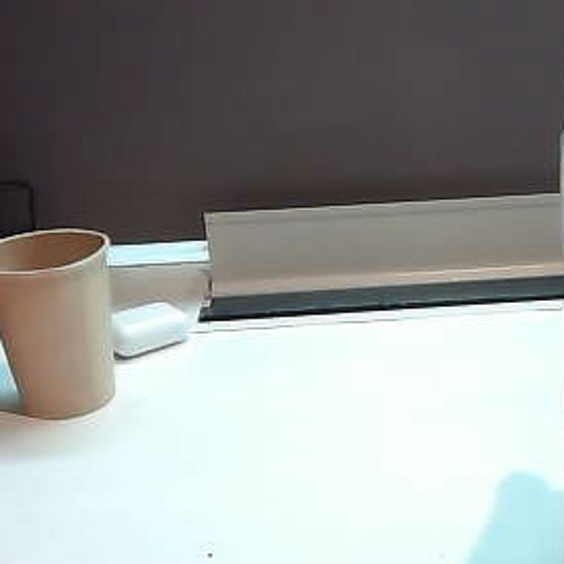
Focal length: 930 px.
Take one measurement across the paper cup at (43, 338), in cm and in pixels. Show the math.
True span: about 11.0 cm
Endpoints: (39, 232), (47, 417)
Span in pixels = sqrt((47 - 39)^2 + (417 - 232)^2) = 185 px
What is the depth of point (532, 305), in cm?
67.7
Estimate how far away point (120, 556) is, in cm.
41.6
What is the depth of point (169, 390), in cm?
56.8
